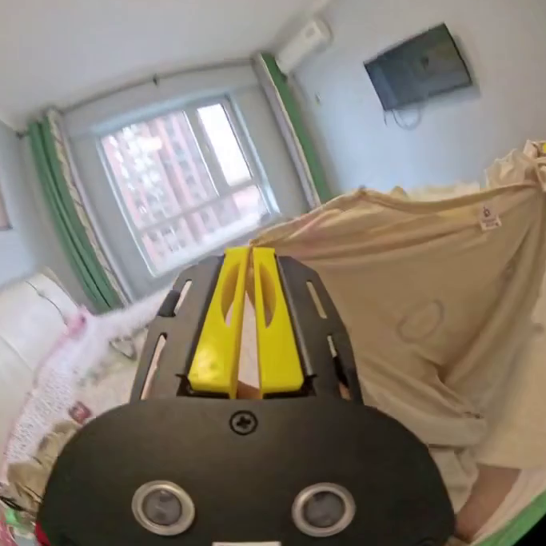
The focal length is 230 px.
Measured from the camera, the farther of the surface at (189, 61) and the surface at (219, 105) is the surface at (219, 105).
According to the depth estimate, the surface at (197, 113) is 2.15 metres from the camera.
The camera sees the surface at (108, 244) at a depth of 1.88 metres.
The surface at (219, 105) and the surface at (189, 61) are 0.67 metres apart.
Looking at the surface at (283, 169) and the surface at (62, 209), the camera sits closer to the surface at (62, 209).
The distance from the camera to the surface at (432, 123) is 1.49 metres.
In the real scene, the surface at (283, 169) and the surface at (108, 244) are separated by 2.26 metres, point to point.
